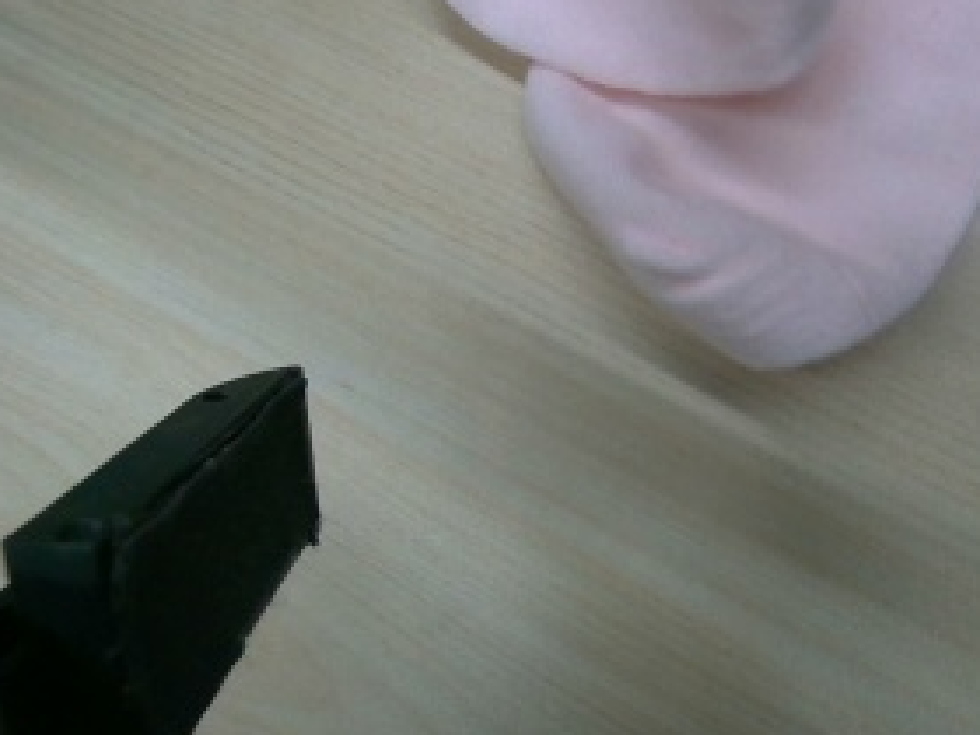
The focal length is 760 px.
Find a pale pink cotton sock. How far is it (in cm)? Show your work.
Pixel: (680, 12)
Edge pixels: (460, 12), (827, 12)
Size in the image = 827 - 460 = 367 px
True size ≈ 6.9 cm
Distance = focal length * true size / size in the image = 760 * 6.9 / 367 = 14.3 cm
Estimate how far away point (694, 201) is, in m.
0.13
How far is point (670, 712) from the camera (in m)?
0.14
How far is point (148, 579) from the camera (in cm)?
6.1
